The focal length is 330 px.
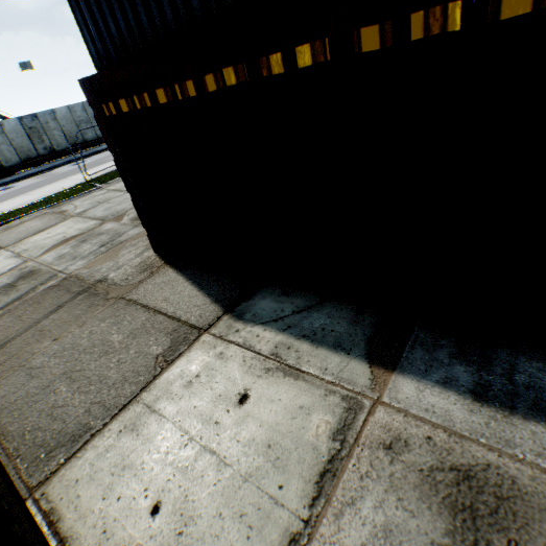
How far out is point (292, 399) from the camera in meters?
3.04

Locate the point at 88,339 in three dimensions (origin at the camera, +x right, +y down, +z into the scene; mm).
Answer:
(-2465, 884, 4438)

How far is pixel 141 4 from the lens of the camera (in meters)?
4.89

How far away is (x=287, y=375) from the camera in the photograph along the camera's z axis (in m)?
3.27

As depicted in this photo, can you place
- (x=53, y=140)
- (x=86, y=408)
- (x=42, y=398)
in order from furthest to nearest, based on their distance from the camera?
(x=53, y=140)
(x=42, y=398)
(x=86, y=408)

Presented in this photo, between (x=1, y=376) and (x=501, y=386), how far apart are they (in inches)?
214

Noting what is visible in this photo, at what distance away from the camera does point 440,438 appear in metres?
2.51

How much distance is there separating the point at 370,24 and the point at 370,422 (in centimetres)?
304

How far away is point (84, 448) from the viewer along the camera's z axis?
306 centimetres

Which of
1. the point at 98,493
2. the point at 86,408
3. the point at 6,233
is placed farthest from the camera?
the point at 6,233

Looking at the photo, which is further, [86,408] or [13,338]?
[13,338]

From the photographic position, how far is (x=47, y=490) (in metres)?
2.80

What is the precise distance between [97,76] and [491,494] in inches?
240

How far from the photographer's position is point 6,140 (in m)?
22.4

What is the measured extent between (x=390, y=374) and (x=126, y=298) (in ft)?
13.0

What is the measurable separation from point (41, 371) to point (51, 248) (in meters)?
4.81

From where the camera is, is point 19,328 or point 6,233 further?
point 6,233

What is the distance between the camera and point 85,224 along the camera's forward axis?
8897 mm

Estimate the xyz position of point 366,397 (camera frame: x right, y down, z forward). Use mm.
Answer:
(793, 1045, 2906)

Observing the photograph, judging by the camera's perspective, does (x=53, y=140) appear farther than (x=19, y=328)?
Yes

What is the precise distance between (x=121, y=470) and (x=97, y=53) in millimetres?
6860

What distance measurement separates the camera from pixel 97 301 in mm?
5252

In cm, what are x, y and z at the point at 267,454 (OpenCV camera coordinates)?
(-4, 141, 267)
